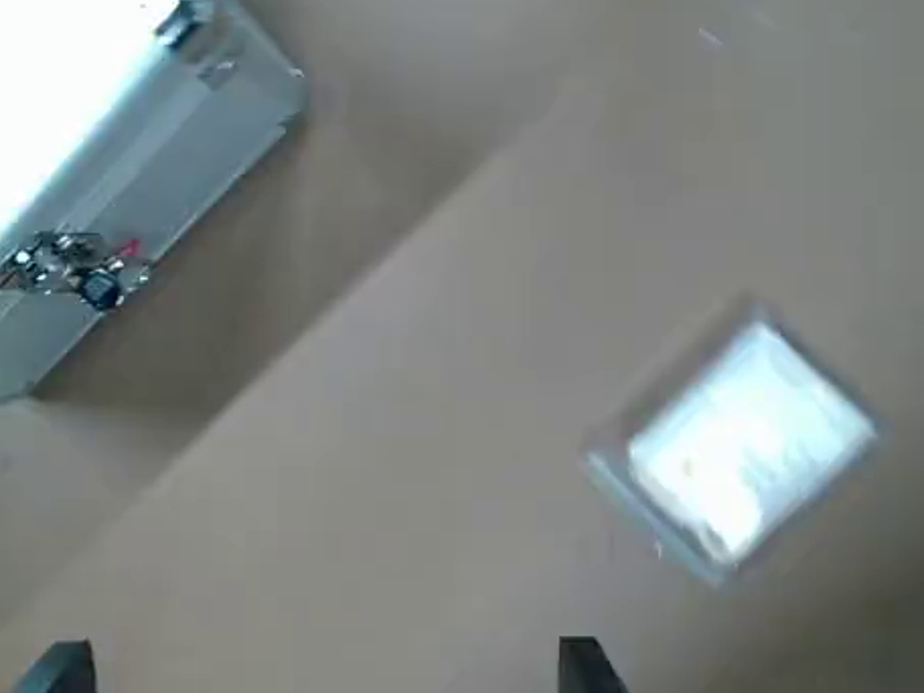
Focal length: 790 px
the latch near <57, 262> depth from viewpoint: 321 millimeters
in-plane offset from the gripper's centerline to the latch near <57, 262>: left by 124 millimeters, then up by 80 millimeters
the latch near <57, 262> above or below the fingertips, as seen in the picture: above
